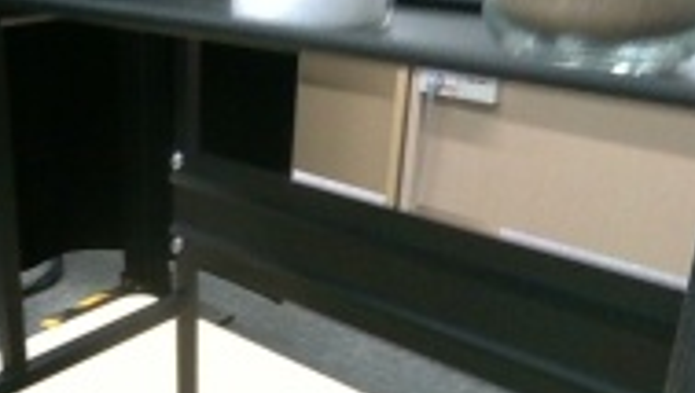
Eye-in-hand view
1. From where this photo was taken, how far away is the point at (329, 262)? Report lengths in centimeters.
35.5
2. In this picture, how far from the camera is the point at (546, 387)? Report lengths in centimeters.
31.1
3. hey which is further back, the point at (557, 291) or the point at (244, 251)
point at (244, 251)
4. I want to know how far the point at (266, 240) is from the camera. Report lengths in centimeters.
37.0
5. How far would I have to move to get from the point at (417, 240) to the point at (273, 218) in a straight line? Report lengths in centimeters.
6.8
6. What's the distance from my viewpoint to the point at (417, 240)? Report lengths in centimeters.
33.4
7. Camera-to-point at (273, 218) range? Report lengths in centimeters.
36.3
